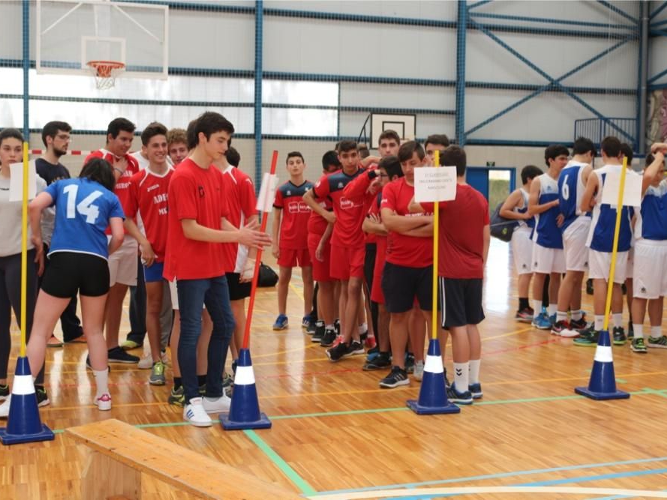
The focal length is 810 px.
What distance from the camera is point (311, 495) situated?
378 centimetres

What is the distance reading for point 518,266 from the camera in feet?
29.7

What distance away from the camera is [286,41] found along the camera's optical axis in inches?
805

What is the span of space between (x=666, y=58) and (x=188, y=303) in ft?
70.1

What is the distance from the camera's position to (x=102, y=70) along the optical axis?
17.0 meters

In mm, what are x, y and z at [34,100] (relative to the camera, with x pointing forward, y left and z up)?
(18674, 6887, 3444)

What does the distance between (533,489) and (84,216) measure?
9.93ft

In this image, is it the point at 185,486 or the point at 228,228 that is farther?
the point at 228,228

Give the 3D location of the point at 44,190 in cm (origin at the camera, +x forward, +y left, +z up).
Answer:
(508, 181, 37)

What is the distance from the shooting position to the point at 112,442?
3611 millimetres

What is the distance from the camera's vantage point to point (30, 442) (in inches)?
176

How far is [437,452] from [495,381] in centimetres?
189

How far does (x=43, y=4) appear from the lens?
17.7 meters

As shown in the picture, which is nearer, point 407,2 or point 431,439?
point 431,439

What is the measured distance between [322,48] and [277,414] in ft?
54.8

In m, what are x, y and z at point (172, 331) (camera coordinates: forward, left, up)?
(5.30, 1.05, -0.53)

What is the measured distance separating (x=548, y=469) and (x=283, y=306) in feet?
14.9

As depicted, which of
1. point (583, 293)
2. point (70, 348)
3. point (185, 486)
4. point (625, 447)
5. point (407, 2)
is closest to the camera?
point (185, 486)

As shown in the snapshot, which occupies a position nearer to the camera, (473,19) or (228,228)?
(228,228)

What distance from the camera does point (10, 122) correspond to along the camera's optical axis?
60.9 feet

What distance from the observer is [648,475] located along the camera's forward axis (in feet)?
13.5

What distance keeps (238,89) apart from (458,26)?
20.6 ft

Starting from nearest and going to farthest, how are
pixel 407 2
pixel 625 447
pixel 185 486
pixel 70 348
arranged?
pixel 185 486 < pixel 625 447 < pixel 70 348 < pixel 407 2
